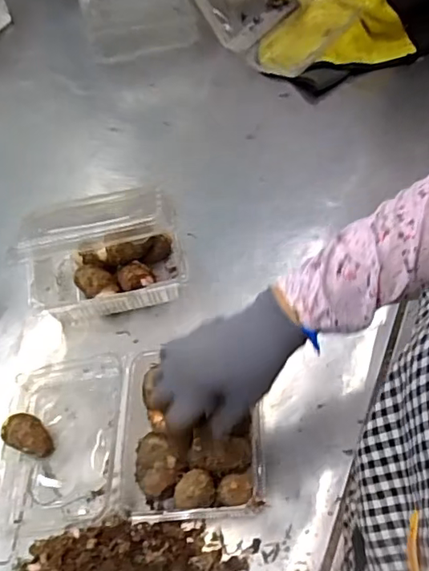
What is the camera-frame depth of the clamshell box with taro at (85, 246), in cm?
60.1
